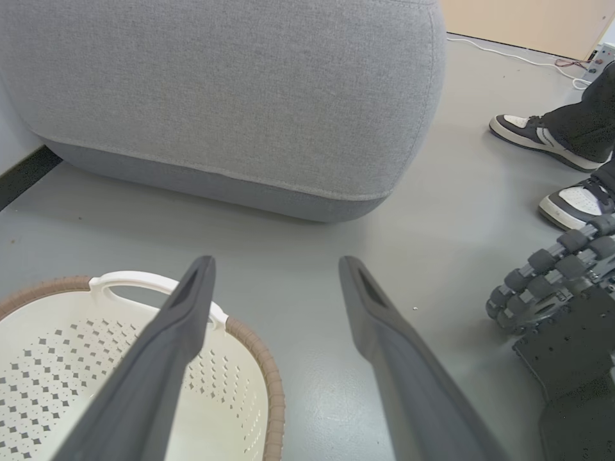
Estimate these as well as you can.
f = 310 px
Straight-line distance, the surface at (314, 183) to the surface at (576, 77): 1791 millimeters.
Along the camera's viewing axis, the surface at (576, 77) is 1499 millimeters out.
Straight-line distance, the surface at (488, 61) to the surface at (503, 267): 1414 millimeters.
The surface at (314, 183) has a depth from the camera of 389 millimeters.
